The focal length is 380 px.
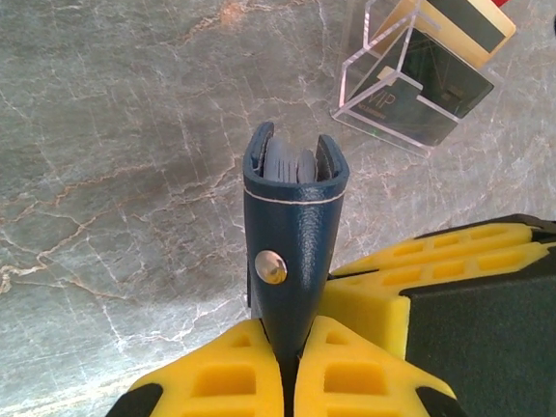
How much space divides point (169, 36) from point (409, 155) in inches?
7.27

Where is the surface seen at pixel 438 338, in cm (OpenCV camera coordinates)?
(3.6, 2.9, 8.5)

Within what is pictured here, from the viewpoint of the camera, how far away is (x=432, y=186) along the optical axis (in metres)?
0.296

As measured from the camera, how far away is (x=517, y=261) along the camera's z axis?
0.089 m

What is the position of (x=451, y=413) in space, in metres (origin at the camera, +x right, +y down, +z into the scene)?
(0.026, 0.030, 0.056)

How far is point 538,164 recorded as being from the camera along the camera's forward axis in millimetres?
408

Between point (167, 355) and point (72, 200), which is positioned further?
point (167, 355)

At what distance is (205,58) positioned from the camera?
7.14 inches

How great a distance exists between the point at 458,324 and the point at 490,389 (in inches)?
0.63

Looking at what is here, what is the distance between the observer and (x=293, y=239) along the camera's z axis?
0.067 m

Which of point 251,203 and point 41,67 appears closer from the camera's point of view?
point 251,203

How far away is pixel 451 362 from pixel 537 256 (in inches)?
1.28

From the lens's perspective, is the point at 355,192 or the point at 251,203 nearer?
the point at 251,203

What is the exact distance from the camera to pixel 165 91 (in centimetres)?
17.1

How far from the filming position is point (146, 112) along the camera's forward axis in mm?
167

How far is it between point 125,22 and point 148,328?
0.134 m

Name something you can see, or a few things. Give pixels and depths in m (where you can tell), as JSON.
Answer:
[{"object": "metal snap stud", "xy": [270, 266], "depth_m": 0.069}, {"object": "clear tray", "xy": [360, 67]}, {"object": "dark card", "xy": [432, 77], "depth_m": 0.215}]

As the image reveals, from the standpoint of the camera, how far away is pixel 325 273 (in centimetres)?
7.4
